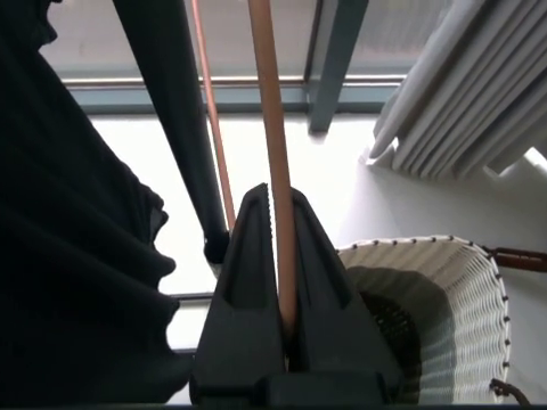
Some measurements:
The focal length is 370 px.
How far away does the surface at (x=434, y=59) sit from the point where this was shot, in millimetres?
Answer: ~791 millimetres.
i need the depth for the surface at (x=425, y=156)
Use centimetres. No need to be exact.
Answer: ~106 centimetres.
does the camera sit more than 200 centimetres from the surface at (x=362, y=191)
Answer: No.
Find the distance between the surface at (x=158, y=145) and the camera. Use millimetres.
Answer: ~1139 millimetres.
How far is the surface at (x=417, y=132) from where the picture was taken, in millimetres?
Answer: ~990 millimetres.
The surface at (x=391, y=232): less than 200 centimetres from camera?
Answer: Yes.
